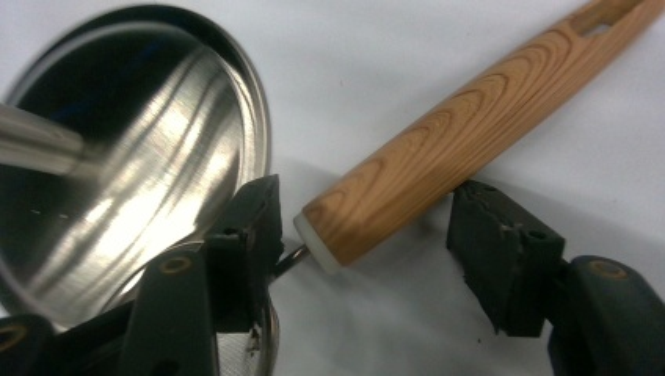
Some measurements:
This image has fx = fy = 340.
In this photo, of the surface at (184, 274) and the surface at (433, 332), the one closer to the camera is the surface at (184, 274).
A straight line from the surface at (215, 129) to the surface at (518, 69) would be 0.103 m long.
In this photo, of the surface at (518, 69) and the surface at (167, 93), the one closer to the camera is the surface at (518, 69).
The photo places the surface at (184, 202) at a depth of 0.124 m.
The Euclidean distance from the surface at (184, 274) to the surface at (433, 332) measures 0.078 m.
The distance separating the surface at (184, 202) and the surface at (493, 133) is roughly 0.106 m.
